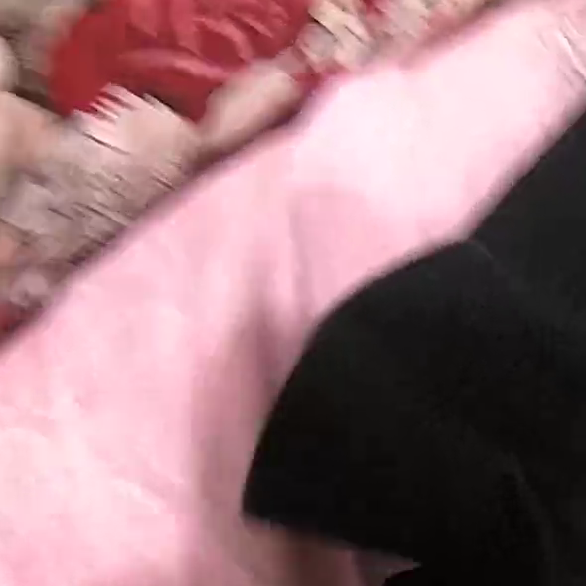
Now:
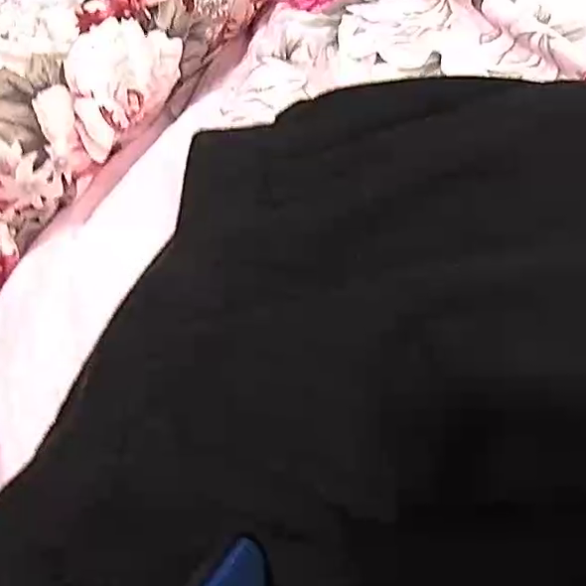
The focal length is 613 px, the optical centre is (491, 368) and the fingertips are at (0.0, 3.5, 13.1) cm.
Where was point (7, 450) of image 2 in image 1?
[316, 275]
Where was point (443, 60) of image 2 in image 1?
out of view
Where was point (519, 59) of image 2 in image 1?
out of view
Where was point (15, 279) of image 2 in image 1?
[341, 95]
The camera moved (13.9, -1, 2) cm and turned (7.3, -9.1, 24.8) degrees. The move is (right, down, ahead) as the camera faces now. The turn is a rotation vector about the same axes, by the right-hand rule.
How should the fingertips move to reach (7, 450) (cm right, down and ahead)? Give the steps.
In image 1: (316, 275)
Lens distortion: too large to triangulate
Depth by eye ~ 15.4 cm
Right of the camera ~ -16.0 cm
Down from the camera ~ 2.7 cm
From the fingertips = (right, down, depth) - fingertips = (-16.0, 2.7, 15.4) - (0.0, 3.5, 13.1) = (-16.0, -0.8, 2.3) cm
Between the fingers? no
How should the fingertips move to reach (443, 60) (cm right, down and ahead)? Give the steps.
In image 1: out of view, so can't triangulate
Depth by eye ~ 26.0 cm
Right of the camera ~ -2.2 cm
Down from the camera ~ -14.4 cm
From the fingertips = (right, down, depth) - fingertips = (-2.2, -14.4, 26.0) - (0.0, 3.5, 13.1) = (-2.2, -17.9, 12.9) cm
Between the fingers? no
